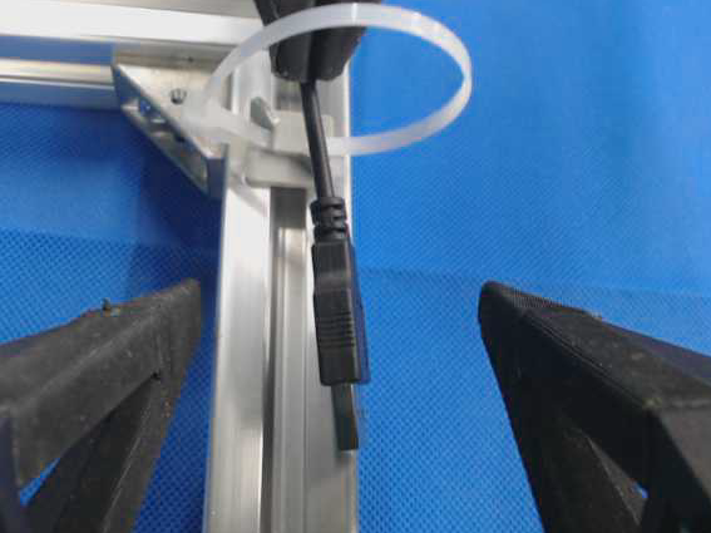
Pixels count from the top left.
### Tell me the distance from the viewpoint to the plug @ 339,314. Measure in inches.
5.8 inches.

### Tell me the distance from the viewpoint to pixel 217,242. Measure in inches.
7.9 inches.

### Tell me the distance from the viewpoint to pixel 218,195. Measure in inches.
7.8 inches.

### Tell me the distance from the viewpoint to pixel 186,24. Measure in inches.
7.7 inches.

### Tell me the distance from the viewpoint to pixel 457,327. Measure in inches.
8.0 inches.

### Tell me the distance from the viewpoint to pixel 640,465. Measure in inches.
3.5 inches.

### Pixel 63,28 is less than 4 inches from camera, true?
Nope.

